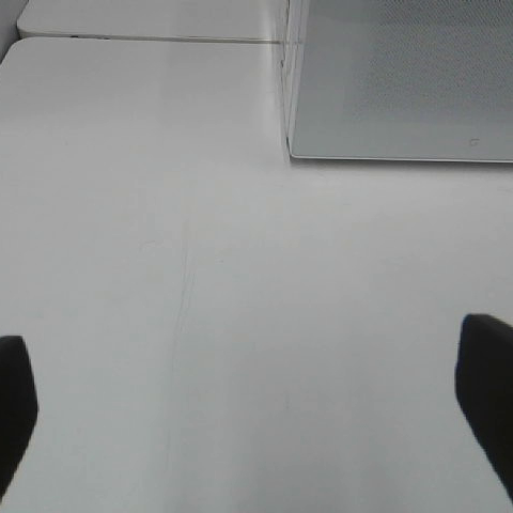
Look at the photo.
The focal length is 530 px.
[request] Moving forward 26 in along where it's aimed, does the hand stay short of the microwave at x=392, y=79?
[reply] nope
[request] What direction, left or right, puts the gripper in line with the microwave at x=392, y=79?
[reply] right
